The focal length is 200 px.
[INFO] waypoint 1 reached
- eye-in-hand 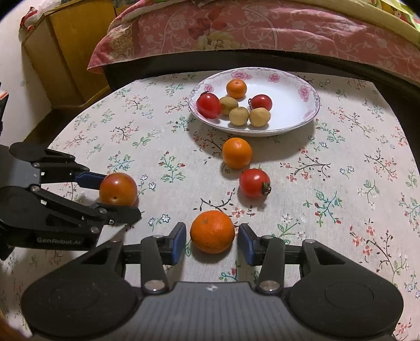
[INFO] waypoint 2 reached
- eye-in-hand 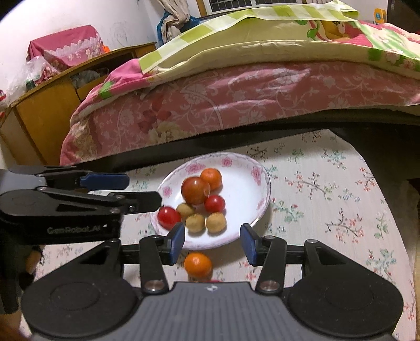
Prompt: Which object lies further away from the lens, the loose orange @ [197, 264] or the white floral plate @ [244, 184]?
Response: I'd go with the white floral plate.

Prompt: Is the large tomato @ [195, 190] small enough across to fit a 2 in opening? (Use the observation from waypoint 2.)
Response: Yes.

